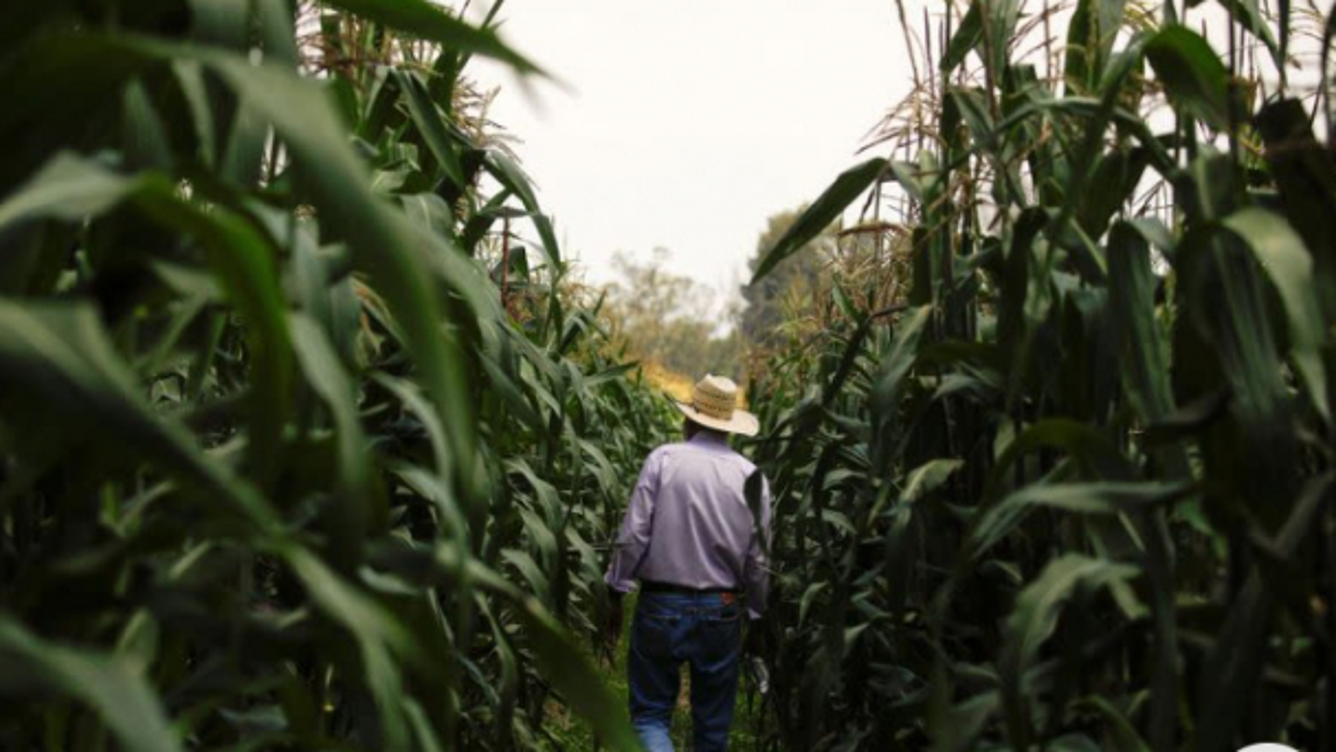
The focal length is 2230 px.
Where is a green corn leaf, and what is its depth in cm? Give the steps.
Pixel: (1290, 293)
Opposite edges: (1255, 207), (1330, 418)
Span in the image = √((1330 − 1255)² + (418 − 207)²) = 224 px
Actual span ≈ 43.4 cm
Distance from the camera = focal length × actual span / span in the image = 2230 × 43.4 / 224 = 432.1 cm
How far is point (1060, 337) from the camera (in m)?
4.98
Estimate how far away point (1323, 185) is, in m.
4.58
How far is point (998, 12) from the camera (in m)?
5.48
